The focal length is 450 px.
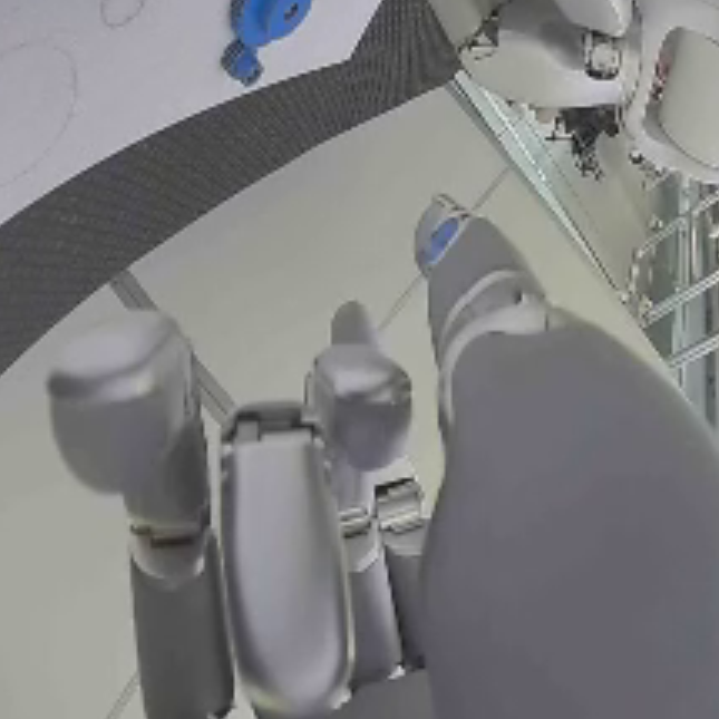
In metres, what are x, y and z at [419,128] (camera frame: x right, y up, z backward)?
(0.164, 0.571, -1.329)

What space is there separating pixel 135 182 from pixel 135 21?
12.3 centimetres

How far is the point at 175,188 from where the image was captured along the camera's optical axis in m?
0.363

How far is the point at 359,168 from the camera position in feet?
4.093

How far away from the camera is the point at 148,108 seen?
0.259 metres

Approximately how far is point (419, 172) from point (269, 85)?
1.018 meters

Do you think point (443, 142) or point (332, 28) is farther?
point (443, 142)

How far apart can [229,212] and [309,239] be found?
0.695ft

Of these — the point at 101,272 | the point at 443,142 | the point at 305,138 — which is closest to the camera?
the point at 101,272

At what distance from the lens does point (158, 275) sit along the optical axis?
1.042m

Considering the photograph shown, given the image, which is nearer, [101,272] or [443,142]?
[101,272]

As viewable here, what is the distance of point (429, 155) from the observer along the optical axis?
4.352ft

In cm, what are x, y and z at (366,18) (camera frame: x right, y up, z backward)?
(-0.6, 25.2, -38.1)

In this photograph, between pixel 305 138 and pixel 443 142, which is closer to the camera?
pixel 305 138

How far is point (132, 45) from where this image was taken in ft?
0.683

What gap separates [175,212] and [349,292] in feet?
2.644

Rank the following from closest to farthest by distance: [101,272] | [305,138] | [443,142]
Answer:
[101,272], [305,138], [443,142]

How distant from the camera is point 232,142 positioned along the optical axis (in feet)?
1.269

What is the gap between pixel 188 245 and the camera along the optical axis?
1.076 metres

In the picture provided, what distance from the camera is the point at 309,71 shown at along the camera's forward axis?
393 millimetres

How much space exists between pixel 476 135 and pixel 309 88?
113.2 centimetres

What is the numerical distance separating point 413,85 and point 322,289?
572 millimetres

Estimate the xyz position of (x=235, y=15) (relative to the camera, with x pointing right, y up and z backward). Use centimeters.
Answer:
(-8.2, 16.2, -24.5)
